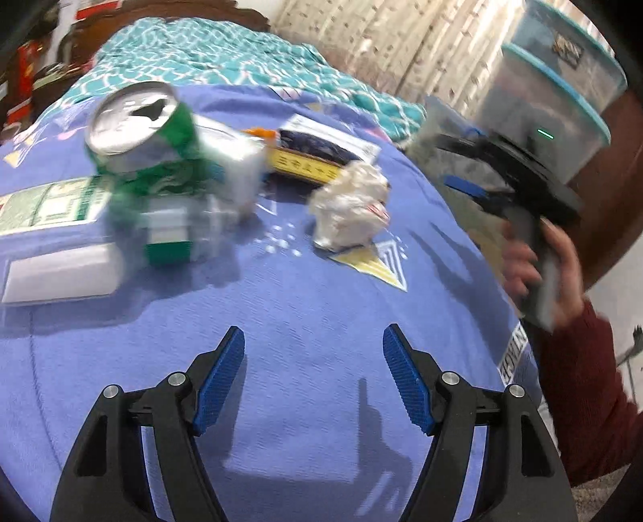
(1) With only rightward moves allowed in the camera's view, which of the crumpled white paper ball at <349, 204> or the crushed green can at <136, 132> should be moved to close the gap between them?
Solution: The crushed green can.
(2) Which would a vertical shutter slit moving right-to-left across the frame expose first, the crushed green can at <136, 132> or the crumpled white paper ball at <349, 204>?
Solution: The crumpled white paper ball.
